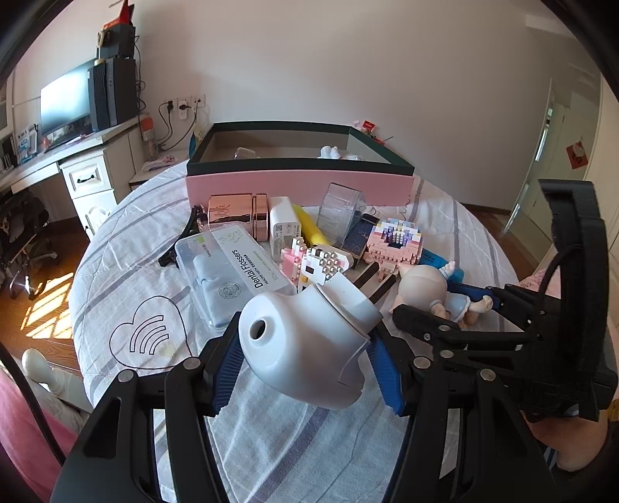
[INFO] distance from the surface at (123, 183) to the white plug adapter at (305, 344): 123.9 cm.
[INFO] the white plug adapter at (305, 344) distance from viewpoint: 7.7 cm.
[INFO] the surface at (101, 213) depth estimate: 82.9 cm.
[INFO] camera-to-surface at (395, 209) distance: 30.0 cm.
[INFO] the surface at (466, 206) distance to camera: 205.1 cm.
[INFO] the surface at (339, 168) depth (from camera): 25.8 cm.
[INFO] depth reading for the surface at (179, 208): 25.2 cm.
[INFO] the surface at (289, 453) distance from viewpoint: 9.1 cm.
